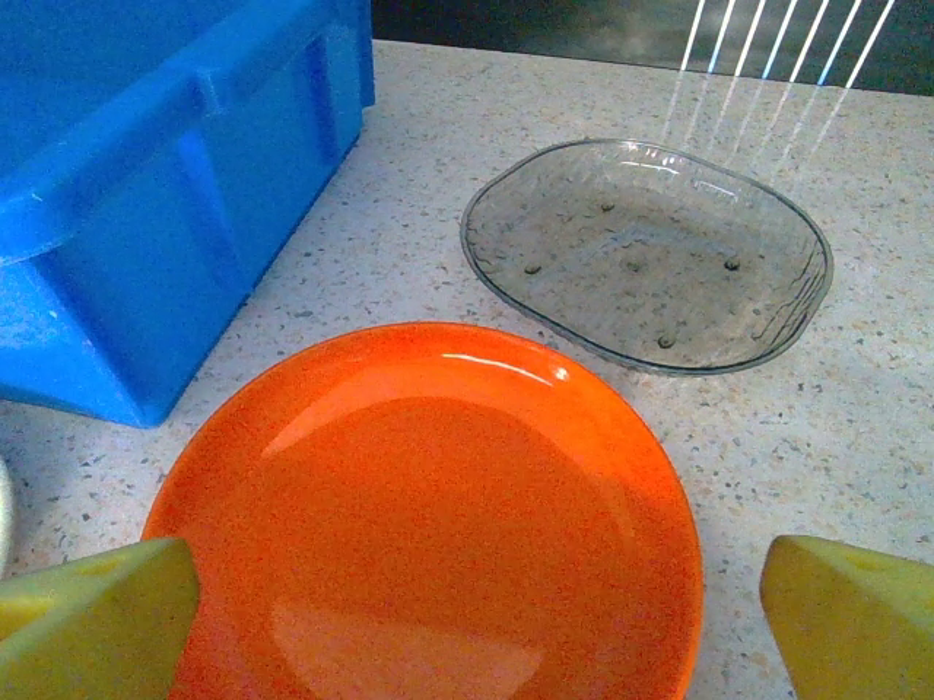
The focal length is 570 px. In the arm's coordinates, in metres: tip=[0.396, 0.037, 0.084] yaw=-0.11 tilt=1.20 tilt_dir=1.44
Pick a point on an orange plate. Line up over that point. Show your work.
Orange plate: at (423, 525)
Spot straight below the gripper: (466, 678)
Error right in the picture ≈ -0.013 m
Error up in the picture ≈ 0.041 m
Picture right, in the arm's axes = (cos(yaw), sin(yaw)) = (cos(-0.11), sin(-0.11)) = (0.994, -0.110)
Picture up, in the arm's axes = (-sin(yaw), cos(yaw)) = (0.110, 0.994)
Move = error right × picture right + error up × picture up = -0.013 × (0.994, -0.110) + 0.041 × (0.110, 0.994) = (-0.008, 0.042) m
New position = tip + move = (0.396, 0.037) + (-0.008, 0.042) = (0.388, 0.079) m
Length of the move = √((-0.008)² + 0.042²) = 0.043 m
Lined up before moving (within 0.02 m)? 0.043 ≥ 0.02, so no
